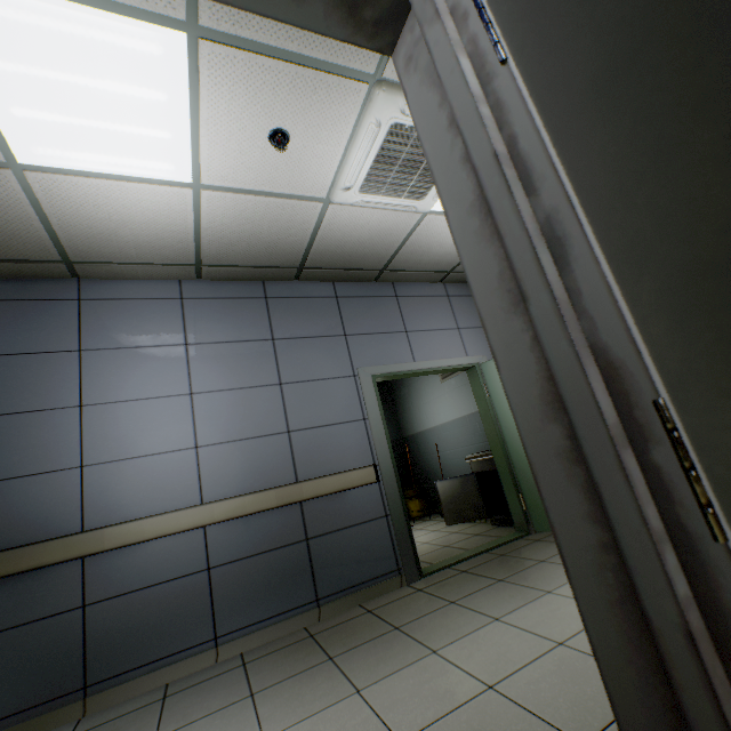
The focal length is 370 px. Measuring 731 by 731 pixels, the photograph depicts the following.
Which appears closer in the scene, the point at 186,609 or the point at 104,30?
the point at 104,30

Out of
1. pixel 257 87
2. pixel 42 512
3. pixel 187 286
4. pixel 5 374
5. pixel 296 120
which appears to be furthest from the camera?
pixel 187 286

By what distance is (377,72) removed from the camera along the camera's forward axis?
2.17m

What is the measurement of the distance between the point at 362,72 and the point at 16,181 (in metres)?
2.25

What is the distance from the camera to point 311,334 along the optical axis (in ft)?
13.1

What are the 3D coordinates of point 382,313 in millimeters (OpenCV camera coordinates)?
(202, -634, 4457)

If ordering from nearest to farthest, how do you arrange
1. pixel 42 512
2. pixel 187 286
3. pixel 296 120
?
pixel 296 120, pixel 42 512, pixel 187 286

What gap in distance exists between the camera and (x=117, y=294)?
11.1 ft

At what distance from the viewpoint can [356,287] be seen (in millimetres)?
4445

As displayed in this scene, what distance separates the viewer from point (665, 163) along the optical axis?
17.4 inches

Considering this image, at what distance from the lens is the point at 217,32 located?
1815 mm

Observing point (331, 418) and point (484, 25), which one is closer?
point (484, 25)

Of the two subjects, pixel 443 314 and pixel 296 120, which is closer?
pixel 296 120

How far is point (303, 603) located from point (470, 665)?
1629 mm

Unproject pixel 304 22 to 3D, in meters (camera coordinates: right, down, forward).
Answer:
(-0.14, -0.79, 0.84)

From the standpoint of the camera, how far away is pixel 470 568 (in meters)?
3.52

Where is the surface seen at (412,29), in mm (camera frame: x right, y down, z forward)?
(112, -792, 861)

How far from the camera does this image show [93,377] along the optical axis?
307 centimetres

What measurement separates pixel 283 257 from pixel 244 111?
5.05 feet

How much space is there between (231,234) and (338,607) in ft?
11.1

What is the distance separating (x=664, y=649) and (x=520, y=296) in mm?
531

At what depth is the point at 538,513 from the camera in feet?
13.4

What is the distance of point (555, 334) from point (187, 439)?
3.28 metres
